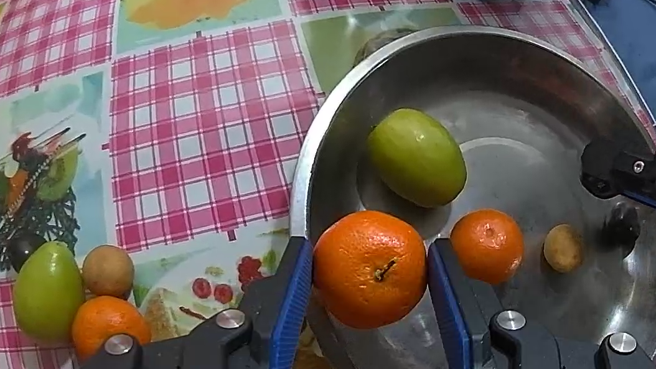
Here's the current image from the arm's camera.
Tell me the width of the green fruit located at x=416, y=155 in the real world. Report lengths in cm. 5.0 cm
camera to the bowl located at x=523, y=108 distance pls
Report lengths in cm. 23.5 cm
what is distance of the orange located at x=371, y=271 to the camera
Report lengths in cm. 10.3 cm
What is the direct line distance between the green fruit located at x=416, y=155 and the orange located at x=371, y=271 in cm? 7.8 cm
